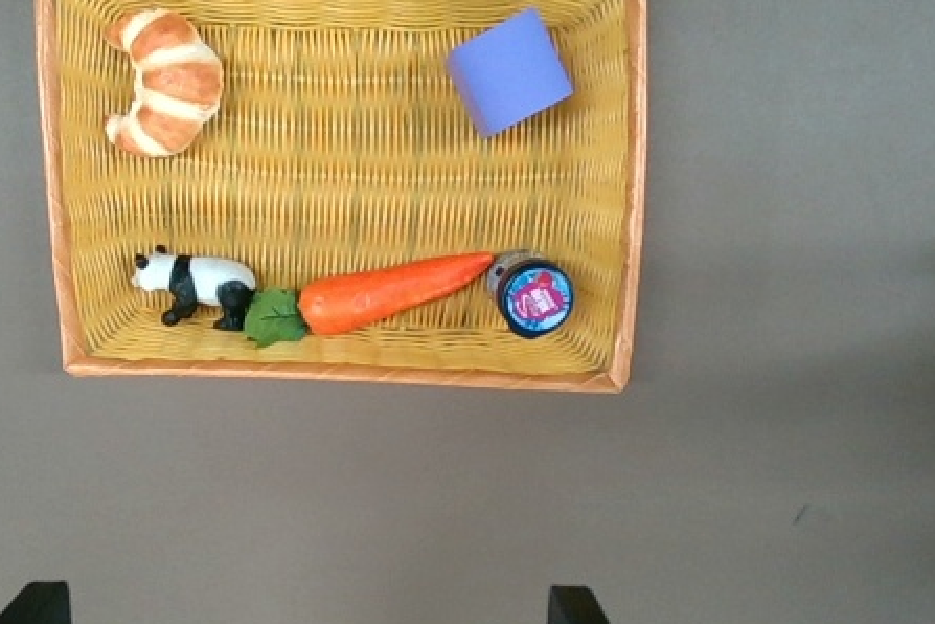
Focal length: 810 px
To crop this photo so the croissant is cut out but the block at <509, 76> stays in, which side should be trimmed: left or right? -> left
If the robot exchanged the positions of the carrot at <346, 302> and the croissant, would the croissant appear on the right or left of the carrot? -> right
If pixel rows were numbered from the bottom of the photo upward, which of the block at <509, 76> or the carrot would sit on a higher-numbered row? -> the block
Scanning the photo bottom row first and moving up, which gets encountered later, the carrot or the block at <509, 76>? -> the block
If the image is cropped to the columns between its left edge and the carrot's center, is the block at <509, 76>'s center inside the crop? -> no
If a lidar swept both from the same distance, which of the yellow basket at <341, 160> or the block at <509, 76> would it hit with fewer beams? -> the block
